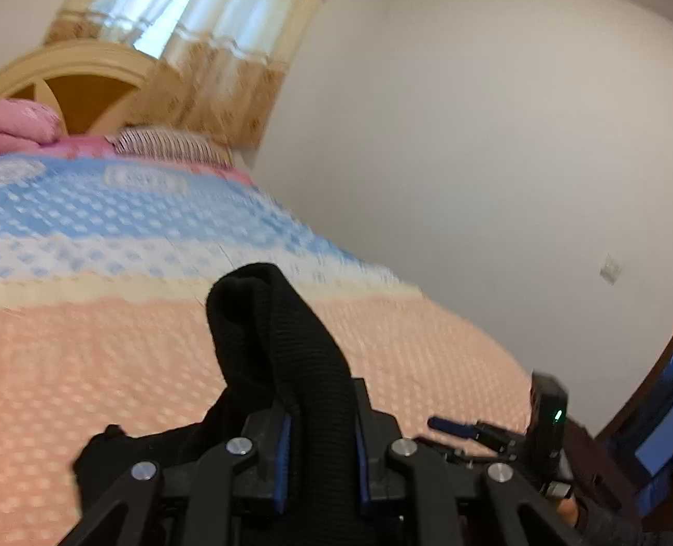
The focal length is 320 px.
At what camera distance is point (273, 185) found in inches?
85.79

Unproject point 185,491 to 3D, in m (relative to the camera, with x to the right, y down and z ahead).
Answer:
(-0.037, 0.053, 0.057)

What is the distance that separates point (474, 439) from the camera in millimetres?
289

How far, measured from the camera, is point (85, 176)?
0.73 m

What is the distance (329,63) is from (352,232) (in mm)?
1246

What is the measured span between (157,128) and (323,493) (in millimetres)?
1816

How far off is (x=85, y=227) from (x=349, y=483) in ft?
2.20

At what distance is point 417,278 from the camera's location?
1581 millimetres

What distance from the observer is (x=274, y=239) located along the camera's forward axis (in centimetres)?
83.1

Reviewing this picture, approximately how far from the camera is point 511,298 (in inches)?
50.40

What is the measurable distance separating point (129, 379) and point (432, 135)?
1.66 m

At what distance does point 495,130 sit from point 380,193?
72.4 cm

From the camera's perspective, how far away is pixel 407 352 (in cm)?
51.4

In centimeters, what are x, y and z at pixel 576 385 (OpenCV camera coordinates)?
(110.0, 46.9, 106.3)

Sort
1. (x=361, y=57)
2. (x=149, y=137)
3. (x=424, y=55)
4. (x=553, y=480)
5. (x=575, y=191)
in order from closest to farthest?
(x=553, y=480)
(x=575, y=191)
(x=149, y=137)
(x=424, y=55)
(x=361, y=57)

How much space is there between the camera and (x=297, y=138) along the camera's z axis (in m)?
2.06

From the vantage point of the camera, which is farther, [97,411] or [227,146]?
[227,146]

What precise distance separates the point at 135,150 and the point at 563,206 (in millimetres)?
1954

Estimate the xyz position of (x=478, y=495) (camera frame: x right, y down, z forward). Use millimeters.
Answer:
(36, 54, 58)

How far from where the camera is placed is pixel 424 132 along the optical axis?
153.2 centimetres

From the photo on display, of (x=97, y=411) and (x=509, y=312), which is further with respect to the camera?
(x=509, y=312)

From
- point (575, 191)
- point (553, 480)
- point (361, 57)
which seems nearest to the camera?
point (553, 480)

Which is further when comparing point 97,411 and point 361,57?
point 361,57
